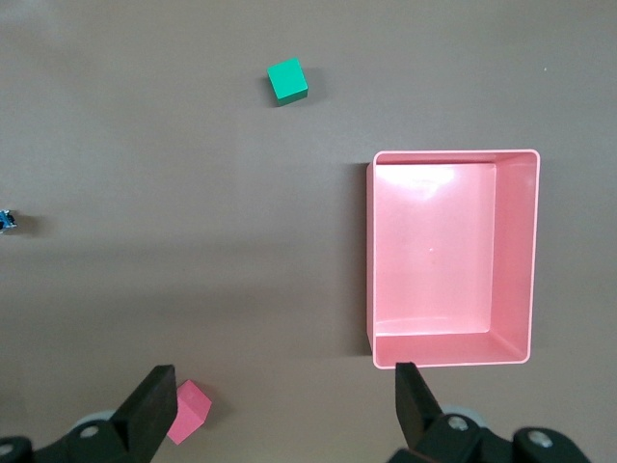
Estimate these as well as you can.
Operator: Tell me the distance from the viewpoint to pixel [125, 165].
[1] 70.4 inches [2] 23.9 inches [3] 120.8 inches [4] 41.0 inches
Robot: 2
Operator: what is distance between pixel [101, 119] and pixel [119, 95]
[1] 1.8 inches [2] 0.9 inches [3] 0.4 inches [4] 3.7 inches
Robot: 1
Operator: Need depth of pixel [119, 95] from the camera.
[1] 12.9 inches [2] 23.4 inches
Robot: 2
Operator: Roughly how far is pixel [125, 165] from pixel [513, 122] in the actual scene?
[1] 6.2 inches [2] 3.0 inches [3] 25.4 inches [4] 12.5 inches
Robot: 3
